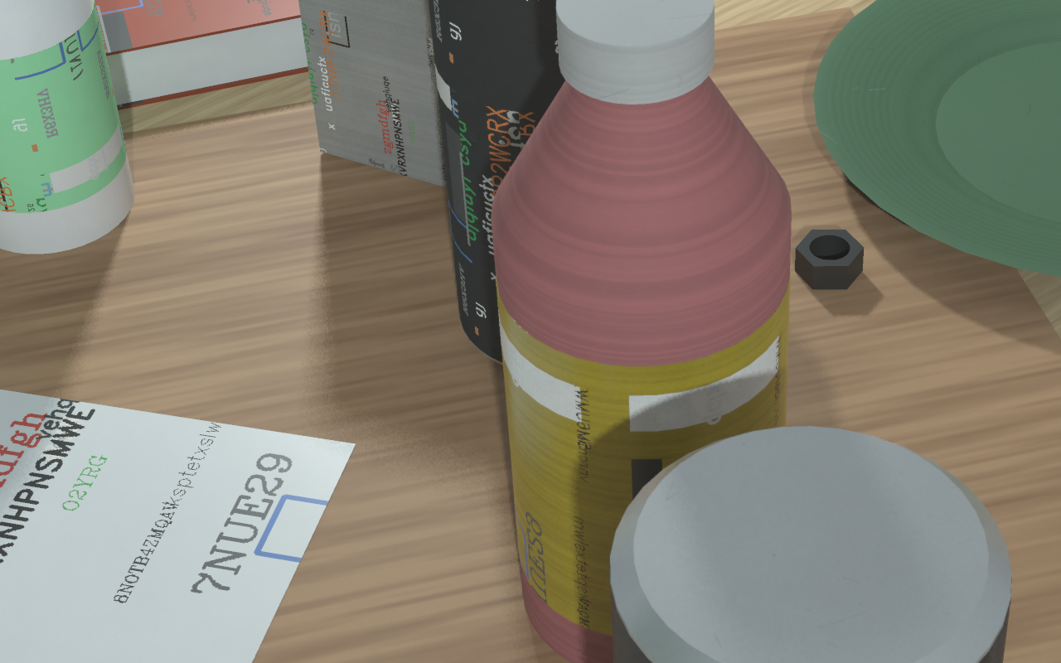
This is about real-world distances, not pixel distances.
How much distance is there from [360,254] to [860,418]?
0.152 meters

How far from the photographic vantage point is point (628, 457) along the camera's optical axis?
0.455 meters

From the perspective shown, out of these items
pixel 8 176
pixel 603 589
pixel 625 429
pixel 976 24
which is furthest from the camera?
pixel 976 24

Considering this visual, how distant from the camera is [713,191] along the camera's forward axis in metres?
0.427

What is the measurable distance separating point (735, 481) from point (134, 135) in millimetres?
348

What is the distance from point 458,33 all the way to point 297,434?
0.388ft

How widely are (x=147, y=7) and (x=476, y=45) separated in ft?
0.689

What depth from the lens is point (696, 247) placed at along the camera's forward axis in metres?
0.427

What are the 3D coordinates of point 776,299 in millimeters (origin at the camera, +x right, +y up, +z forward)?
(50, 6, 447)

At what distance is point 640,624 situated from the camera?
0.357m

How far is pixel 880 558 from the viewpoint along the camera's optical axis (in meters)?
0.361

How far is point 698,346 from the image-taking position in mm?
437

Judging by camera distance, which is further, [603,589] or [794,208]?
[794,208]

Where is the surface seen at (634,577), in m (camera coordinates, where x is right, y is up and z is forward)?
(0.017, -0.040, 0.362)

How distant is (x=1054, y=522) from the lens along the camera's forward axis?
1.747 feet

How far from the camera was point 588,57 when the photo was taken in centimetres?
41.3

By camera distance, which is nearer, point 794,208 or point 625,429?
point 625,429
